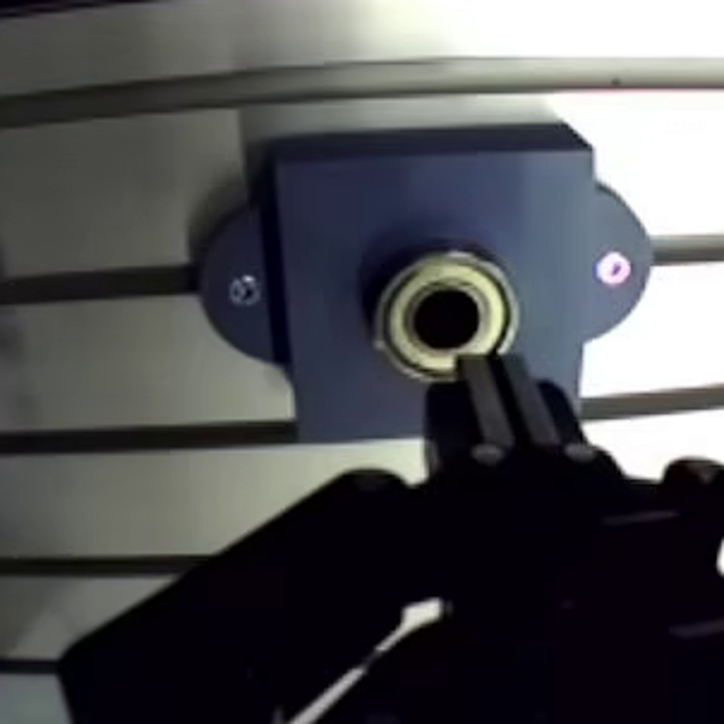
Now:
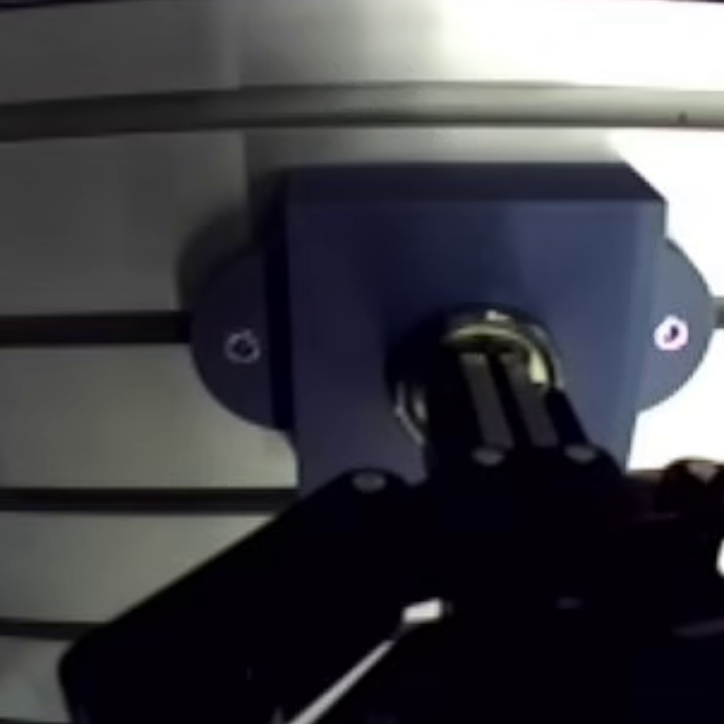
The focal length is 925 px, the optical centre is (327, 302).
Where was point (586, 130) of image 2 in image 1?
[529, 96]
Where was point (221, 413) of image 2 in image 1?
[228, 351]
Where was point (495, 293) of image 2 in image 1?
[455, 239]
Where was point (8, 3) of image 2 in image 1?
[37, 9]
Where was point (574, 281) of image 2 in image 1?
[519, 220]
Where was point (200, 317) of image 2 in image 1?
[207, 268]
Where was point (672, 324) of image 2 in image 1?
[615, 261]
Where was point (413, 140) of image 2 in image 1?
[381, 110]
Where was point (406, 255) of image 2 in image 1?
[375, 202]
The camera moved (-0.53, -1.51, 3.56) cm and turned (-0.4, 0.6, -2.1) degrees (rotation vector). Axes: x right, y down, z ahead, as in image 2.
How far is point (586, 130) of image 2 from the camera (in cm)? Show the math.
Match in image 1: (529, 96)
Lens distortion: too large to triangulate
Depth ≈ 18.9 cm
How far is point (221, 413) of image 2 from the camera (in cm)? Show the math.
Match in image 1: (228, 351)
Lens distortion: small
With the camera's turn undone = (228, 351) rotated by (0.4, -0.6, 2.1) degrees = (217, 341)
Parallax in y = 341 - 413 = -72 px
Pixels from centre = 341 - 302 = 39 px
Depth = (focal length × move down - pixels from centre × move ahead) / parallax = (925 × (-1.51) - 39 × 3.56) / (-72) = (-1396.75 - 138.84) / (-72) = -1535.59 / (-72) = 21.3 cm
